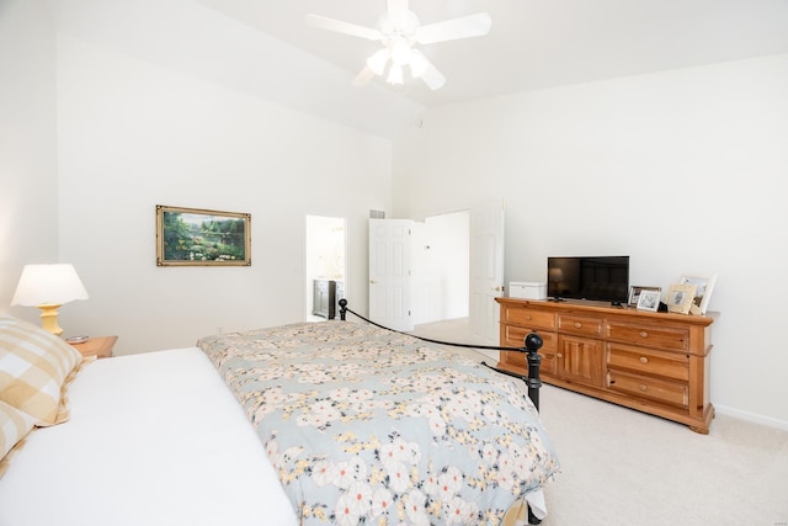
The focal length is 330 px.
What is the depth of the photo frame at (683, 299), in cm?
277.9
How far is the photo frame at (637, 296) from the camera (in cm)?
317.2
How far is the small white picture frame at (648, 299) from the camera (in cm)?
294.7
